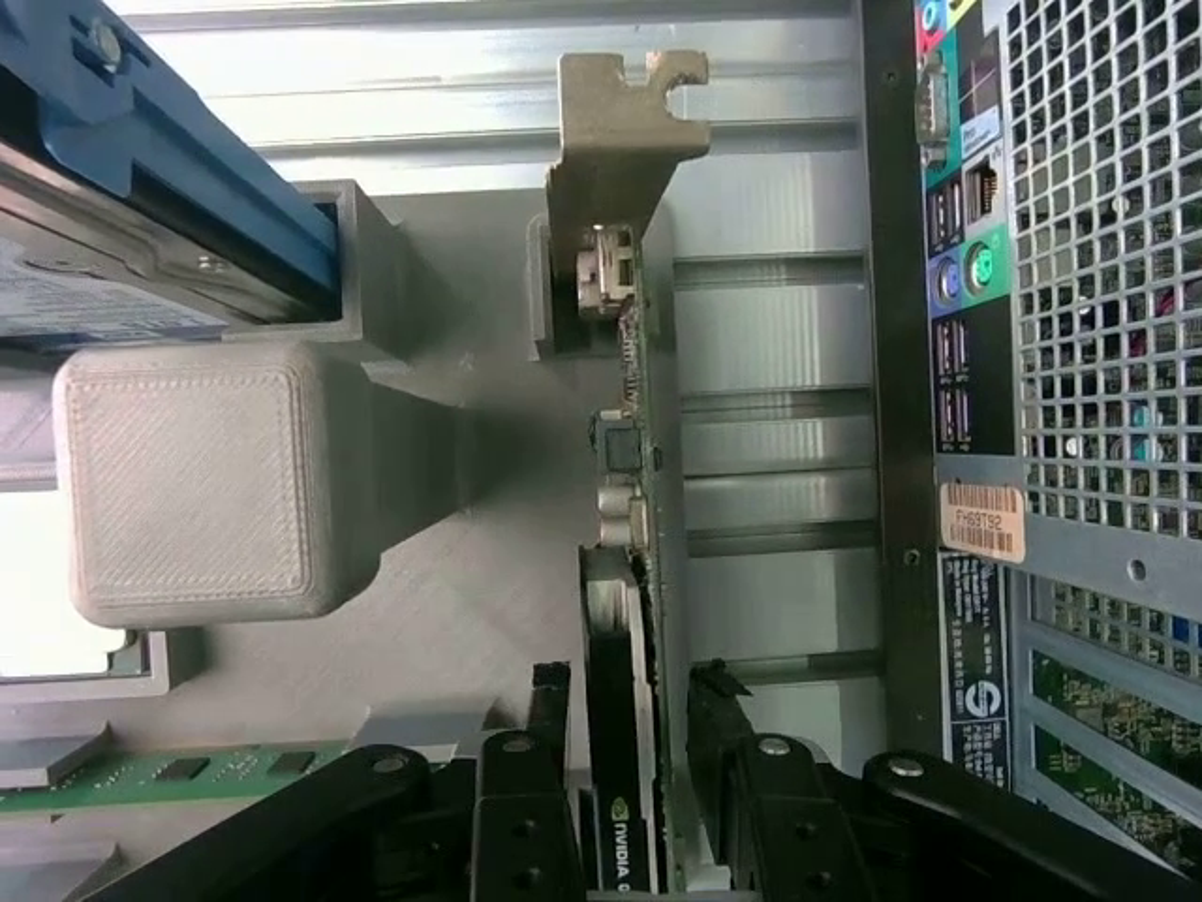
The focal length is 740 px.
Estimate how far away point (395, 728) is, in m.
0.21
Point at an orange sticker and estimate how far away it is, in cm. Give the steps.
Position in the image: (983, 521)
Edges: (983, 485), (983, 555)
Apparent size = 555 - 485 = 70 px
True size ≈ 1.7 cm
Distance from the camera = focal length × true size / apparent size = 740 × 1.7 / 70 = 18.0 cm
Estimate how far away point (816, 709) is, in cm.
22.4
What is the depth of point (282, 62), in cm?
21.6
